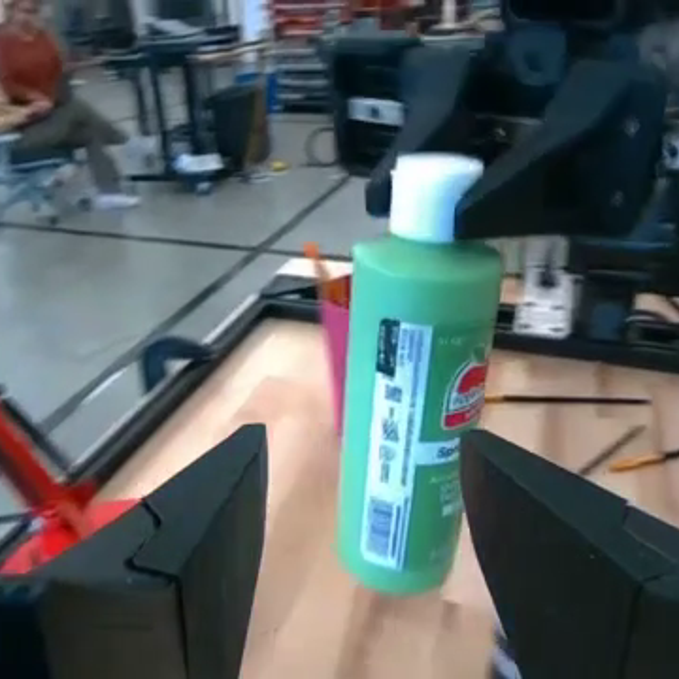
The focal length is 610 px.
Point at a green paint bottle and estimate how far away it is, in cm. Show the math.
Pixel: (417, 404)
Edges: (348, 369), (484, 377)
Size in pixels = sqrt((484 - 348)^2 + (377 - 369)^2) = 136 px
Real size: about 4.4 cm
Distance = focal length * real size / size in pixels = 610 * 4.4 / 136 = 19.7 cm
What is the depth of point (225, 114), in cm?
410.4
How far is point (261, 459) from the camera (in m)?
0.095
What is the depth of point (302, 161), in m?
4.510
